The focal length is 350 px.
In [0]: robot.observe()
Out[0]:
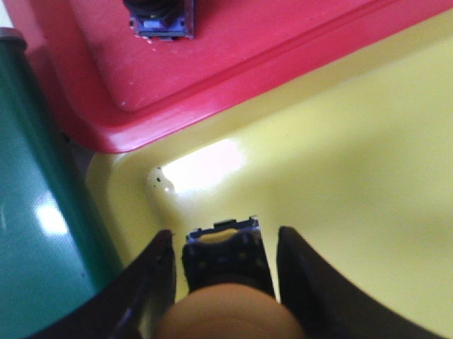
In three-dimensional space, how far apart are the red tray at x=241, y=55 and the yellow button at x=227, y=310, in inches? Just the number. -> 6.2
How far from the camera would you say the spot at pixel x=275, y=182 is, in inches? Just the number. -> 8.2
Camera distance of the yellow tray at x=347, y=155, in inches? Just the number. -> 8.0
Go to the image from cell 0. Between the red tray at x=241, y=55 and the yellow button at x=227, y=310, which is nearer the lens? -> yellow button
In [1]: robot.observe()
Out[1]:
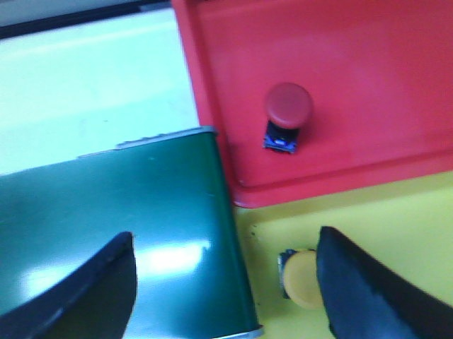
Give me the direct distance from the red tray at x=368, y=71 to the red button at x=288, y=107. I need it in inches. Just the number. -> 5.6
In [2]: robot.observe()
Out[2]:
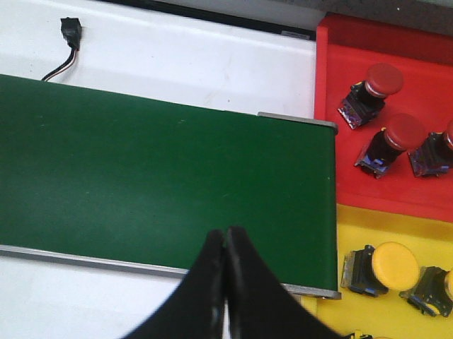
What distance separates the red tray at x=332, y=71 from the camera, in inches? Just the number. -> 17.7
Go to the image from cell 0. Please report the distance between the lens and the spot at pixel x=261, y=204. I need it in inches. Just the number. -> 8.2
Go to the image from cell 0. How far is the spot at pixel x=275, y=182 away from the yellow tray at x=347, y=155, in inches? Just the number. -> 1.8
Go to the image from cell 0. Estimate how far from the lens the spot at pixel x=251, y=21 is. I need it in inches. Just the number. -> 8.1
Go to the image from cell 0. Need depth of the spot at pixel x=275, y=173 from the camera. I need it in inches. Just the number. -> 8.2
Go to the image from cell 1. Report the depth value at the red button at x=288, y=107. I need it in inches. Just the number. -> 10.9
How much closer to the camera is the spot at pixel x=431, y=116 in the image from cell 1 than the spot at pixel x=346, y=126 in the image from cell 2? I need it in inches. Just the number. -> 2.5
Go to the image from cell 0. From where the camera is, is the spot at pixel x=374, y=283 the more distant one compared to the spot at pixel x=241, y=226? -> Yes
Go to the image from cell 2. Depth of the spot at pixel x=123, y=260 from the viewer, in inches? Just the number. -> 10.5
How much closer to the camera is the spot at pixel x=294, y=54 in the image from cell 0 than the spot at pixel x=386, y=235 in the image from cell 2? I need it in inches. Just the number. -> 7.4
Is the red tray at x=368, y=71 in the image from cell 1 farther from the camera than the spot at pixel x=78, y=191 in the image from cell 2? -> Yes
